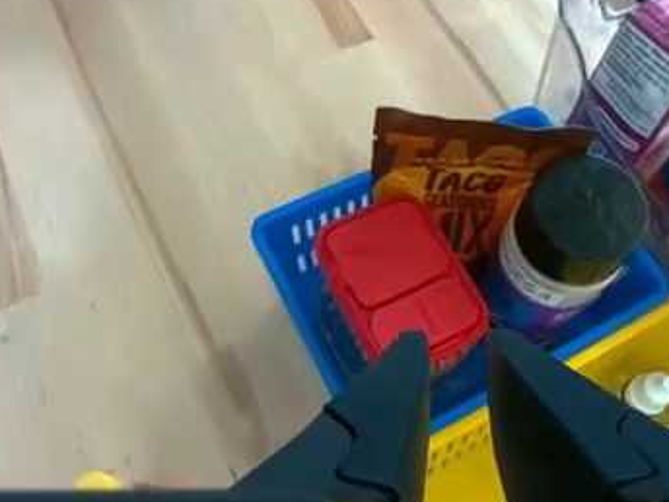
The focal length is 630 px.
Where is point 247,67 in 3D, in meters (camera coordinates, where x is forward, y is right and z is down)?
(0.386, -0.050, -0.109)

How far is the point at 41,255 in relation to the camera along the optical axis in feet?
1.089

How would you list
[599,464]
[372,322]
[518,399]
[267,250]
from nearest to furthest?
[599,464]
[518,399]
[372,322]
[267,250]

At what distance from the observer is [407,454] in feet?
0.213

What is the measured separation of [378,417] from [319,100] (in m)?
0.321

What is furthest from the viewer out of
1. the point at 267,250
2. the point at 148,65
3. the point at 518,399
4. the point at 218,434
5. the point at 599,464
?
the point at 148,65

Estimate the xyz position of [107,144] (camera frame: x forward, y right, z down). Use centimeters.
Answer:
(36.1, -12.1, -5.7)

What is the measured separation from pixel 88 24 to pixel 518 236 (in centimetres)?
30.3

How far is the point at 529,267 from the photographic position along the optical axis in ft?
0.749

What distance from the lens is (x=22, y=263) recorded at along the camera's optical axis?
330mm

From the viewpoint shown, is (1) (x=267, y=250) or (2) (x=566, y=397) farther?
(1) (x=267, y=250)

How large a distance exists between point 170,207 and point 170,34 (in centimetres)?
12.1

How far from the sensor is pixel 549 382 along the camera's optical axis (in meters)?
0.080

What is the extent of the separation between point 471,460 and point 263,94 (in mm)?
232

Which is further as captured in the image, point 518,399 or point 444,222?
point 444,222

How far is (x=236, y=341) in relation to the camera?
1.022 feet

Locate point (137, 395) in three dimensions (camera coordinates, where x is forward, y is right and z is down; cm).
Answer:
(30.1, -8.8, 6.6)

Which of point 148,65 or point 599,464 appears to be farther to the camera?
point 148,65

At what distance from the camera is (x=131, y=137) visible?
364 mm

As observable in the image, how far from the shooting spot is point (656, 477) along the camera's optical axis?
56 millimetres

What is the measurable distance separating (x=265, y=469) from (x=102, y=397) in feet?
0.856

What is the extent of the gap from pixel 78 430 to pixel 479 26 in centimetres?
32.3

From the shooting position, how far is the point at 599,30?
0.921 ft
